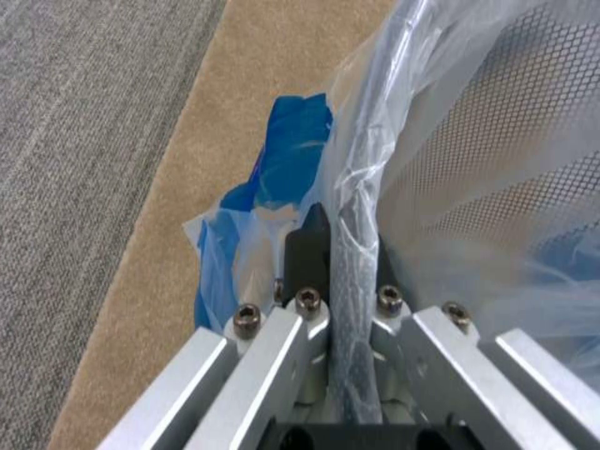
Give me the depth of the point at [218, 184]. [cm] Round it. Looks like 46 centimetres.
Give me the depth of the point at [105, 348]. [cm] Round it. Looks like 35 centimetres.
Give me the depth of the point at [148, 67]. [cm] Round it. Looks like 49 centimetres.
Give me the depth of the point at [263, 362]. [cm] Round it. Looks like 7 centimetres.
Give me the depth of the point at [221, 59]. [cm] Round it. Looks like 53 centimetres.
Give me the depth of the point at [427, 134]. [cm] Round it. Looks like 19 centimetres.
